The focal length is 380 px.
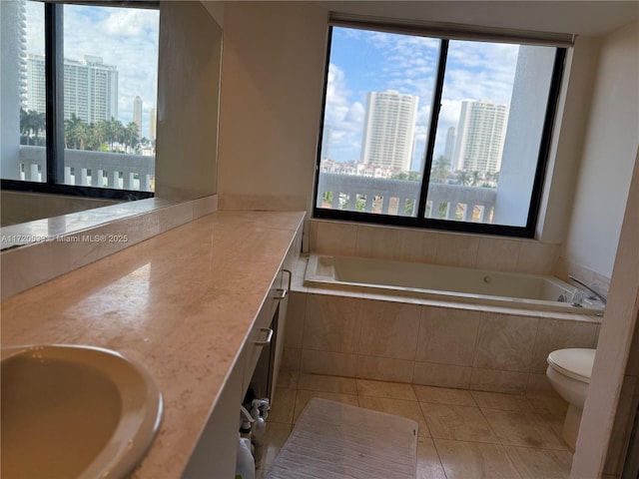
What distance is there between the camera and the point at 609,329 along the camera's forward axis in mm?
1169

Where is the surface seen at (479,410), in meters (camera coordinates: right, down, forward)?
(0.86, 0.92, 2.07)

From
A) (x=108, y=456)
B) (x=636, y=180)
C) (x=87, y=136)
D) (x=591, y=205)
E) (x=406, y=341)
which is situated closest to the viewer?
(x=108, y=456)

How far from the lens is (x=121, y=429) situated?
0.46 m

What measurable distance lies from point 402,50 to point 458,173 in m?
1.05

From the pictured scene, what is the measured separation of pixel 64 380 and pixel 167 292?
346 mm

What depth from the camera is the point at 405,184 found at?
311 centimetres

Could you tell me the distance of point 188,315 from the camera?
795mm

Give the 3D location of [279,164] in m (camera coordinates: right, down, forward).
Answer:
(-0.29, -0.55, 2.78)

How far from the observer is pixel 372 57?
2.93 m

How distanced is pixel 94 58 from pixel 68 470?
1.31 meters

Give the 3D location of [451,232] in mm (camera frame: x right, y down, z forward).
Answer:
(1061, -60, 3084)

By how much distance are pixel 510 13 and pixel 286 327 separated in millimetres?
2450

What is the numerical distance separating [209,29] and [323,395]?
7.20 ft

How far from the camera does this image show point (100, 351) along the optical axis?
0.60m

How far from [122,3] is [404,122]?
2147 millimetres

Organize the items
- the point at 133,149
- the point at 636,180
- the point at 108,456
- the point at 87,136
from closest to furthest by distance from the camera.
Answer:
the point at 108,456, the point at 636,180, the point at 87,136, the point at 133,149

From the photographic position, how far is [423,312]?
222 centimetres

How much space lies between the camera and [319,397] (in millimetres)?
2049

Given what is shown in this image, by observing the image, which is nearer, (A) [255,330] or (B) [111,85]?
(A) [255,330]

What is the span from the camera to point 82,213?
4.03 feet

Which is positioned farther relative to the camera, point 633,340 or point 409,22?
point 409,22
